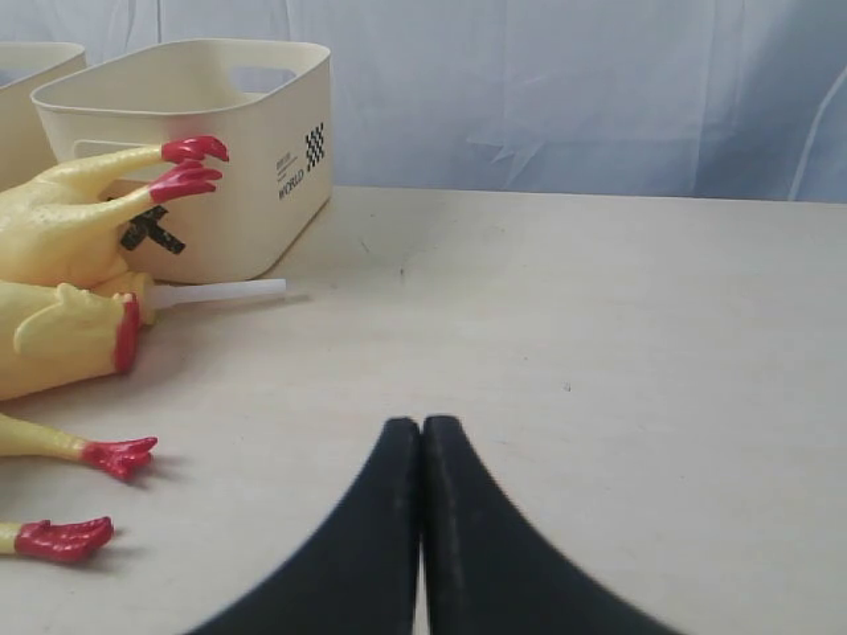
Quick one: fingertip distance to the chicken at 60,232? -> Roughly 37.5 centimeters
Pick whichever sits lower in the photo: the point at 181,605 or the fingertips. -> The point at 181,605
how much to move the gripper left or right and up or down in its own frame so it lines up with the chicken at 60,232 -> Left: 22.2 centimeters; down: 3.8 centimeters
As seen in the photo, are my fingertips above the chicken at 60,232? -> No
